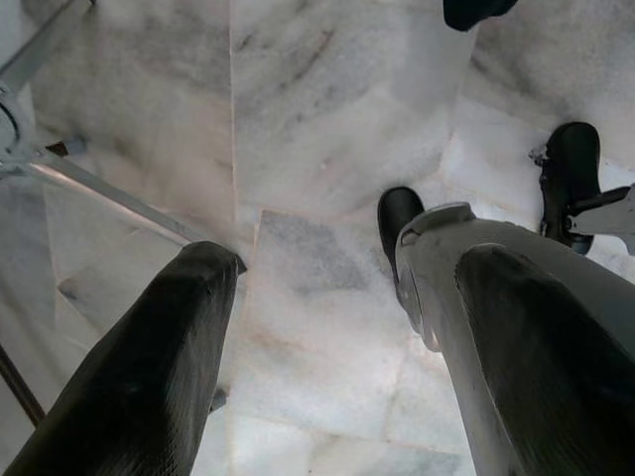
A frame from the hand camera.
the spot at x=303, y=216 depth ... 60.7 cm
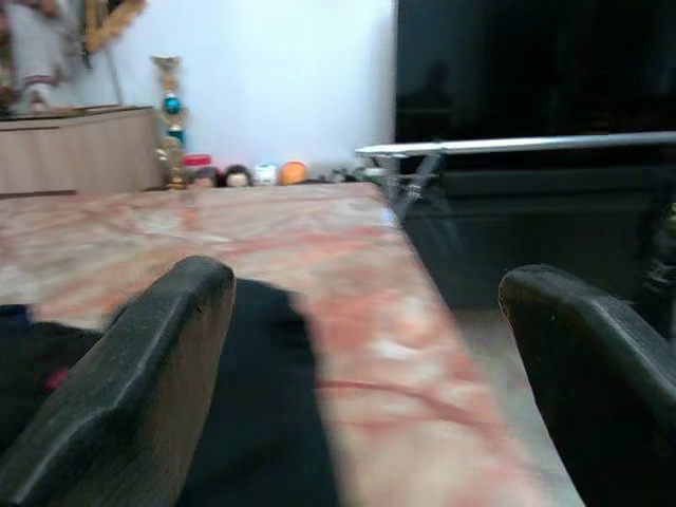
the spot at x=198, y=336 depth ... 7.5 cm
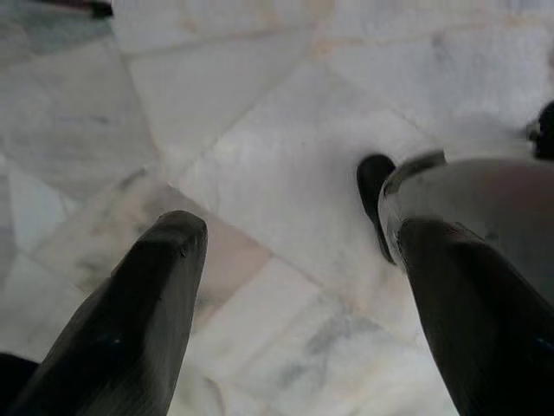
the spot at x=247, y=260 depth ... 65.8 cm
